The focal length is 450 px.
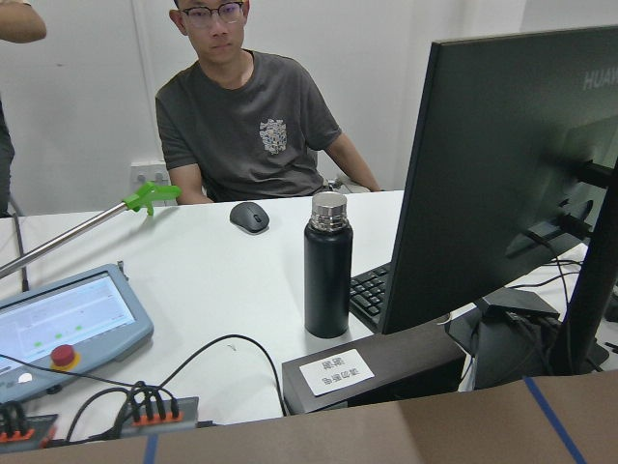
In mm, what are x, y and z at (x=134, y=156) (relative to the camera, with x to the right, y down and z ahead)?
(-866, -368, 2204)

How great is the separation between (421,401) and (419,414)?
0.015m

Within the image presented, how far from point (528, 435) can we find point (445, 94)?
0.336 metres

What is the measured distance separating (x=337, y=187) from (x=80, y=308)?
3.068 ft

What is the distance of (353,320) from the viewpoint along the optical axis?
728mm

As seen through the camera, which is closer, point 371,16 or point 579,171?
point 579,171

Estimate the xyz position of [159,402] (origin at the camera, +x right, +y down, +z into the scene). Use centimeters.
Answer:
(-17.7, 20.3, 52.7)

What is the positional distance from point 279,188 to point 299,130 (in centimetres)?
18.0

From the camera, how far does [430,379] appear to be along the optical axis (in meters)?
0.566

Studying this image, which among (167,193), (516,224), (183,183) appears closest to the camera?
(516,224)

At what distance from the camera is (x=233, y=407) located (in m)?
0.586

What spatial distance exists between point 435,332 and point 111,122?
1.972 meters

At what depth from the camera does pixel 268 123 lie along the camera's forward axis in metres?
1.263

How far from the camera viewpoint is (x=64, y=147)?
2135mm

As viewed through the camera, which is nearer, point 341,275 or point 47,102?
point 341,275

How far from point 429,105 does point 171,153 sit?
3.318ft

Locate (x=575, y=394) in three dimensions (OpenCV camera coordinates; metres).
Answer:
(0.284, 0.176, 0.476)

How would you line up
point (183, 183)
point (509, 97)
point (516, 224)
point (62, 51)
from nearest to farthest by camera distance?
point (509, 97)
point (516, 224)
point (183, 183)
point (62, 51)

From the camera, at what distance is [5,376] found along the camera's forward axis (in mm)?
585

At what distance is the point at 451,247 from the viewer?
0.480 metres

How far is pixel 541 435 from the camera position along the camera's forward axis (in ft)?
1.428

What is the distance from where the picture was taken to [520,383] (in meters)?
0.488

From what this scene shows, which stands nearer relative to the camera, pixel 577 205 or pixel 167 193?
pixel 577 205
